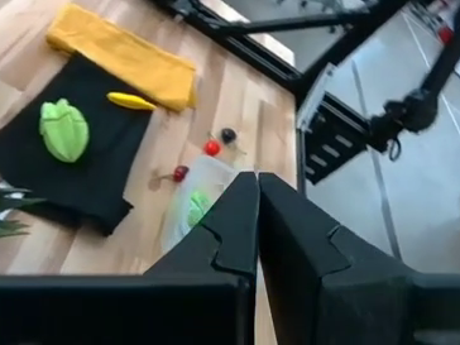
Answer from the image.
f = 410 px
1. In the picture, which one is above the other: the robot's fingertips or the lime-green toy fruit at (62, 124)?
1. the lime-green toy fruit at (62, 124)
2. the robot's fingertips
1
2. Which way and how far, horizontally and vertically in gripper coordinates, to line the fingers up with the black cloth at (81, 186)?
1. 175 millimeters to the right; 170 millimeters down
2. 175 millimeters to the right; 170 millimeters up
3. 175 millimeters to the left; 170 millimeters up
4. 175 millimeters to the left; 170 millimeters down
4
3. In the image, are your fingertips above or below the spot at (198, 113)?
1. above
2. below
2
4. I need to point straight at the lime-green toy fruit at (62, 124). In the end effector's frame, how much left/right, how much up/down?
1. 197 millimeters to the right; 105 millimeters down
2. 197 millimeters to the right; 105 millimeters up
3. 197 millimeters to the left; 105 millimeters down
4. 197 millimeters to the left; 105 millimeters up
3
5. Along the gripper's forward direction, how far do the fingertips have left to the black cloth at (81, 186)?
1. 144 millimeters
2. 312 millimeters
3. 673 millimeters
2
